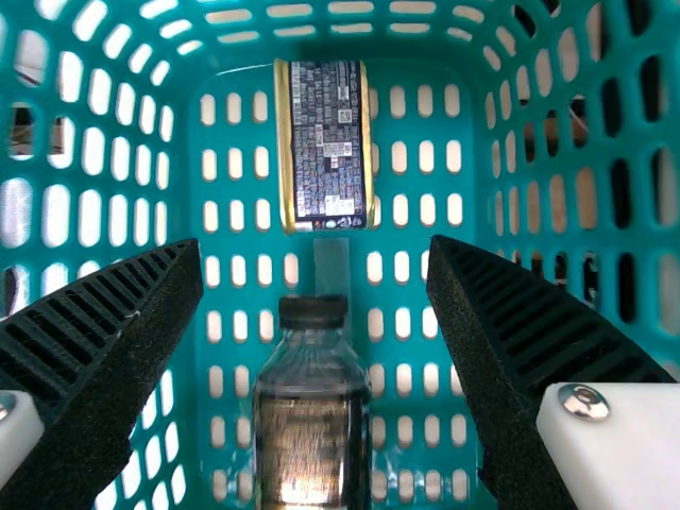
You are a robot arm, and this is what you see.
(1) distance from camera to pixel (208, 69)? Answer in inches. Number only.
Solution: 10.9
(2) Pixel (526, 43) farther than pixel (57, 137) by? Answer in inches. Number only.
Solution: 1.2
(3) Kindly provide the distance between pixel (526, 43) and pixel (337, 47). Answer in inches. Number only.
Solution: 4.6
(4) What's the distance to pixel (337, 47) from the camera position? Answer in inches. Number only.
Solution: 10.5
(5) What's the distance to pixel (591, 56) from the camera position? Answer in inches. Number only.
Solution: 6.5
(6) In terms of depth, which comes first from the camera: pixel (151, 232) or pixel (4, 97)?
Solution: pixel (4, 97)
